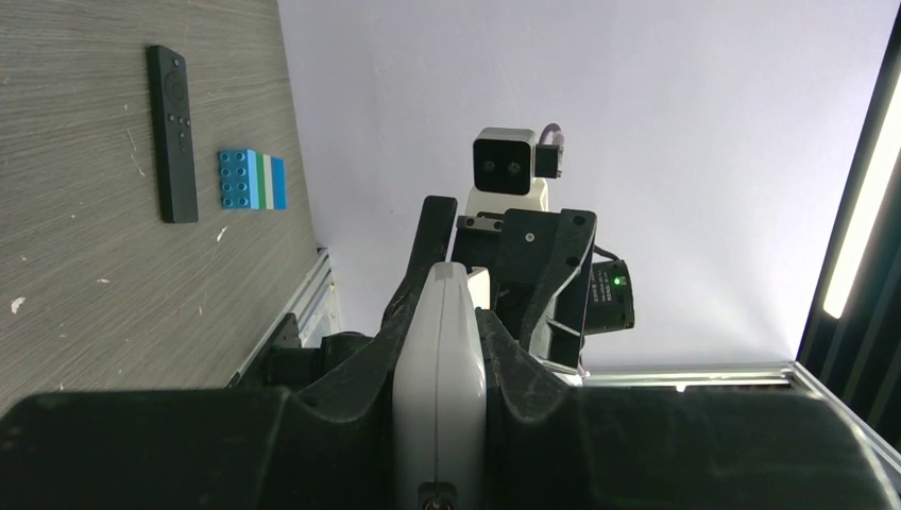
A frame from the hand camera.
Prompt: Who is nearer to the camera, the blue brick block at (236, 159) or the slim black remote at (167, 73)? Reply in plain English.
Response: In the comparison between the blue brick block at (236, 159) and the slim black remote at (167, 73), the closer to the camera is the slim black remote.

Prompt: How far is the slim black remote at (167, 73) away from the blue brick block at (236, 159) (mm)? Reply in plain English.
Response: Between the slim black remote at (167, 73) and the blue brick block at (236, 159), the distance is 114 mm.

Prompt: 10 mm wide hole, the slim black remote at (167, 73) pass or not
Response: nope

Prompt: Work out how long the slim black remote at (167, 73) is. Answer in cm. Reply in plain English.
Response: At its longest, the slim black remote at (167, 73) measures roughly 15.0 cm.

